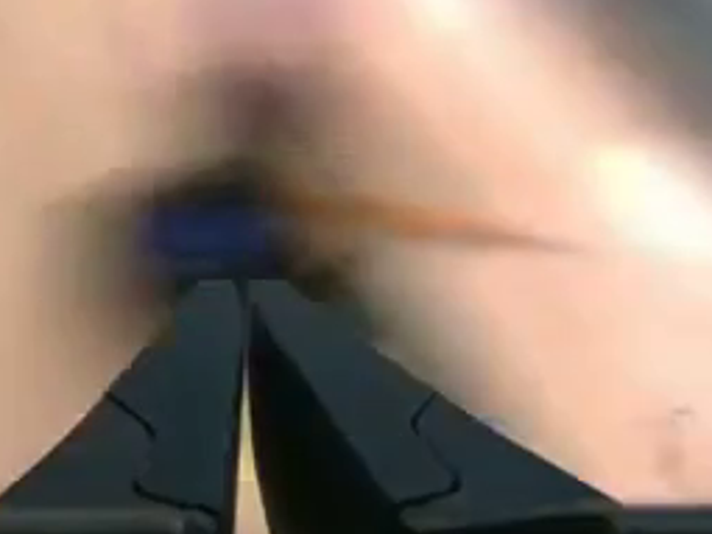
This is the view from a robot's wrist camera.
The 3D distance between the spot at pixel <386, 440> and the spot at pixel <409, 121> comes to 45.4 centimetres.
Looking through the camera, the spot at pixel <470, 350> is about 47.1 centimetres away.
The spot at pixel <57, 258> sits 42.0 centimetres from the camera.
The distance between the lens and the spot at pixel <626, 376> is 49.2 centimetres.
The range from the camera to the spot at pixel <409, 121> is 51.4 centimetres.
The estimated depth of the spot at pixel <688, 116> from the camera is 57.6 centimetres.
